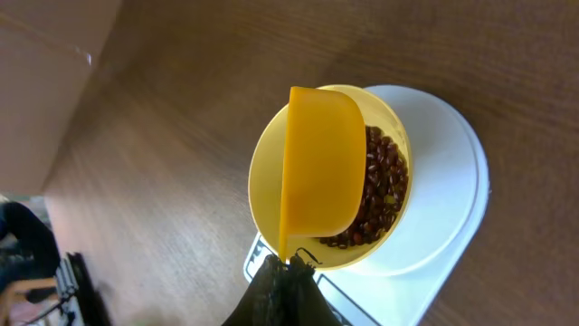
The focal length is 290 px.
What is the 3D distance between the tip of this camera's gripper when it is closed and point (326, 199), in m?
0.027

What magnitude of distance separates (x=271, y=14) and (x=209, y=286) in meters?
0.350

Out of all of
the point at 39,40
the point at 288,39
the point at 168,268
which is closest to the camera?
the point at 288,39

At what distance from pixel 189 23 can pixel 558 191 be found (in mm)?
539

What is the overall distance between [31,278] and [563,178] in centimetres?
170.4

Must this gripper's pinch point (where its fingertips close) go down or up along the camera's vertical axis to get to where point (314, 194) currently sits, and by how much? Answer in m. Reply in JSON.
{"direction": "up", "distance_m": 0.024}

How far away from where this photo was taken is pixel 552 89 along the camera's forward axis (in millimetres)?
195

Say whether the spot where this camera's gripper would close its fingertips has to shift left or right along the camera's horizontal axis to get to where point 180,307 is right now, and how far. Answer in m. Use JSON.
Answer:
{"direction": "left", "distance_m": 0.133}

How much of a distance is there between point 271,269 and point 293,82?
28.1cm

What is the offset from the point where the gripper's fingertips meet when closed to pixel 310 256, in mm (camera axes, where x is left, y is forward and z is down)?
(-16, 100, 27)

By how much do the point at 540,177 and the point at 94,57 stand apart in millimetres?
911

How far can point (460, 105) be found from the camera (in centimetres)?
22.6

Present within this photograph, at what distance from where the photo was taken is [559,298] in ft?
0.562

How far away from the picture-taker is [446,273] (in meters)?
0.189

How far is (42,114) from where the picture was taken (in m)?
0.734

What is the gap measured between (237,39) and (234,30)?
0.063ft

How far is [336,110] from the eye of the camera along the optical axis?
0.109 m

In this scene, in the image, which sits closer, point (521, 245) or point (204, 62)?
point (521, 245)

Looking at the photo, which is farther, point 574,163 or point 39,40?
point 39,40

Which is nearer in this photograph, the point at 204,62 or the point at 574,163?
the point at 574,163

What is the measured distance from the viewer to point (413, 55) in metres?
0.257

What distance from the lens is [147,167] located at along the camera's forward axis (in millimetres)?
485

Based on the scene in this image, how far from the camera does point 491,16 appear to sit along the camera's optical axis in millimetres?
227

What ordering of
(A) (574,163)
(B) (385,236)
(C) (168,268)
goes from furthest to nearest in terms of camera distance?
(C) (168,268), (A) (574,163), (B) (385,236)

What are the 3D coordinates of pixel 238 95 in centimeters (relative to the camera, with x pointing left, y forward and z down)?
(6.4, 38.8, -8.8)

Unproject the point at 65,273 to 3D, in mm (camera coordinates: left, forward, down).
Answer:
(410, 538, 204)

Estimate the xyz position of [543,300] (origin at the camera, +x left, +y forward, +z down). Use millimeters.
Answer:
(-154, 175, 83)
